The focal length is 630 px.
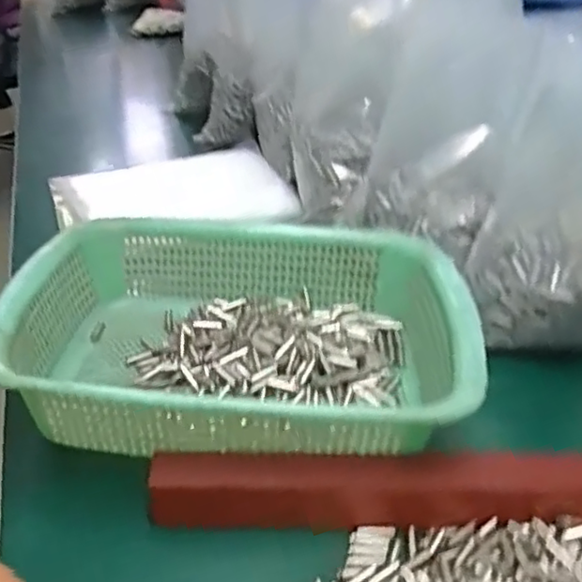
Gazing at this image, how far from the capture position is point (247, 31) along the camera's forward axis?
0.920m

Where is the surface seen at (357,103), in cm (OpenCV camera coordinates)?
(6.4, -18.7, 66.4)

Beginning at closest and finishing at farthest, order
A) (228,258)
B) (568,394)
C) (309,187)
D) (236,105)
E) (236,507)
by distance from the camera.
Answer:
(236,507) → (228,258) → (568,394) → (309,187) → (236,105)

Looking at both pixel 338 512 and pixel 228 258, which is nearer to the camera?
pixel 338 512

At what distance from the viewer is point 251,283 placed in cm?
53.2

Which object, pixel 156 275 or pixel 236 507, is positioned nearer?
pixel 236 507

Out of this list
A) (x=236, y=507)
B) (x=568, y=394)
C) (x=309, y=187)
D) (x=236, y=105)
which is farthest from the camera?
(x=236, y=105)

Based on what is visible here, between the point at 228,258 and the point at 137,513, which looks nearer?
the point at 137,513

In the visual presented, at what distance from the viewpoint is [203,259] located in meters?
0.522

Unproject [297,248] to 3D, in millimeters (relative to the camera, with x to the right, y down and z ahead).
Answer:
(3, -33, 518)

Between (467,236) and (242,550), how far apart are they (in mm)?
321

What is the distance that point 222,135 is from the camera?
2.896ft

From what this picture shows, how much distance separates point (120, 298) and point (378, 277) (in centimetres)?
21.7

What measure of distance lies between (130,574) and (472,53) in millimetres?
476

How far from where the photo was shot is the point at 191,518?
1.155 ft

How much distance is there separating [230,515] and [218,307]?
0.203 meters

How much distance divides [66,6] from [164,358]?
4.657 feet

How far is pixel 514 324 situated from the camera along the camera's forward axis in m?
0.484

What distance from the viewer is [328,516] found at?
35.2 cm

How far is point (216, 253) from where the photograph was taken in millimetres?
522

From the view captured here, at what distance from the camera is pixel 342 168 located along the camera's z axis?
64.5 cm

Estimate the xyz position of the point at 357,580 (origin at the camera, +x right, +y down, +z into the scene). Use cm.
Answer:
(3.4, 15.4, 32.9)

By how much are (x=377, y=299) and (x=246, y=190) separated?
0.273 metres
